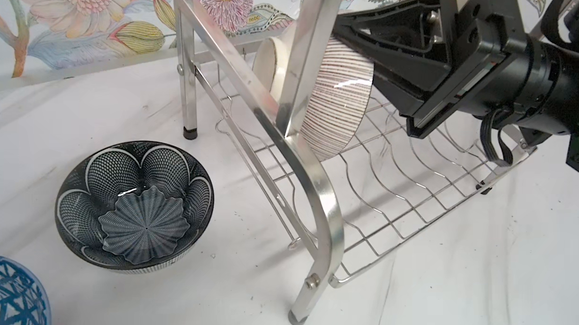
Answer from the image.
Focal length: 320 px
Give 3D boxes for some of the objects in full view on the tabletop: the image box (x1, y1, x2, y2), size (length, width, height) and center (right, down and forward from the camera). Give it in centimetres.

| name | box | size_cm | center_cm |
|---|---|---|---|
| black patterned bowl | [55, 141, 214, 273] | [10.9, 10.5, 5.4] | [-12.9, 4.5, 27.6] |

